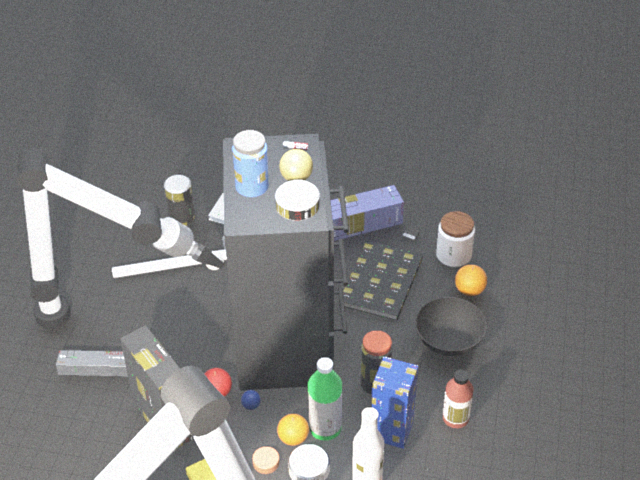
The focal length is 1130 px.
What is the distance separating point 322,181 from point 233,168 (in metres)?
0.18

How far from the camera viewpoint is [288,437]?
92.41 inches

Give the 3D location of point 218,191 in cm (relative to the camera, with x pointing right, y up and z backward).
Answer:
(-26.3, 12.6, -294.4)

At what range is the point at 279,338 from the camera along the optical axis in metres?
2.37

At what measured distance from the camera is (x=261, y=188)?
2212 millimetres

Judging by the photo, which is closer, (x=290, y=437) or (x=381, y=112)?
(x=290, y=437)

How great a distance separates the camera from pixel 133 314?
264.7 centimetres

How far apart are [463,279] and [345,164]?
546 millimetres

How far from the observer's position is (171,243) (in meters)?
2.41

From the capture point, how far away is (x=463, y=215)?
270.9 centimetres

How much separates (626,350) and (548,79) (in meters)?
1.01

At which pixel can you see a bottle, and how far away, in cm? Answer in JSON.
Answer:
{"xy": [368, 449], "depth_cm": 219.6}

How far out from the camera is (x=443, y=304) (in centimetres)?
260.4

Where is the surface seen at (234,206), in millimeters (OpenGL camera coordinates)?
(-166, 65, -2208)

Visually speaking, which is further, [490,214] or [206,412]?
[490,214]

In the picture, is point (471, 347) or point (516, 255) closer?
point (471, 347)

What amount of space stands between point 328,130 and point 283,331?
909mm

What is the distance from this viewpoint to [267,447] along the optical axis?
235.8cm
